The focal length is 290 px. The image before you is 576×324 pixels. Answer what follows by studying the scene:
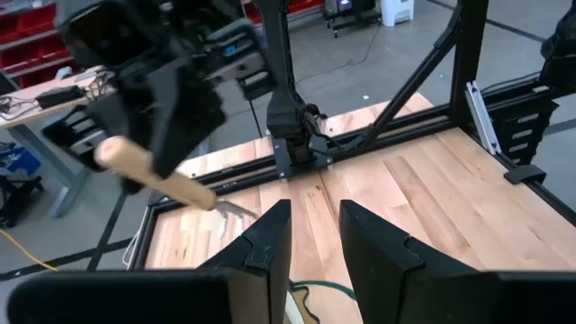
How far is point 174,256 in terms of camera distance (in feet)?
1.879

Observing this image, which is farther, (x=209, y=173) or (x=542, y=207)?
(x=209, y=173)

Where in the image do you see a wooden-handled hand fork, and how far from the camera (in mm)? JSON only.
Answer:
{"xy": [171, 180], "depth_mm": 190}

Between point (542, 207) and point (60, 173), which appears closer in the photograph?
point (542, 207)

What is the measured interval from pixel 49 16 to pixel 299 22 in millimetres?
3173

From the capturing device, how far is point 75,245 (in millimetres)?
1951

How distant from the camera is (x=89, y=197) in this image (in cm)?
233.2

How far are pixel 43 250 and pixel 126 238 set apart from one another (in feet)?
2.114

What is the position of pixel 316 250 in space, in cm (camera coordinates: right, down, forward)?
(4.5, 15.0, 50.7)

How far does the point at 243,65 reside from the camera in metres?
0.223

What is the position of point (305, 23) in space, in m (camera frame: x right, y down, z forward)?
(0.223, -2.075, 4.275)

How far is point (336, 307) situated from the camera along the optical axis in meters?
0.428

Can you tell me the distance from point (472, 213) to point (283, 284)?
51.1cm

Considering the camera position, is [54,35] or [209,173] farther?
[54,35]

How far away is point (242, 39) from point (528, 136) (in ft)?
2.505

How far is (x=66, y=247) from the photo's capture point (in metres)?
1.946

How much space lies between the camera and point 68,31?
193mm

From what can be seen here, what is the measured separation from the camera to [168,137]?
0.599 ft
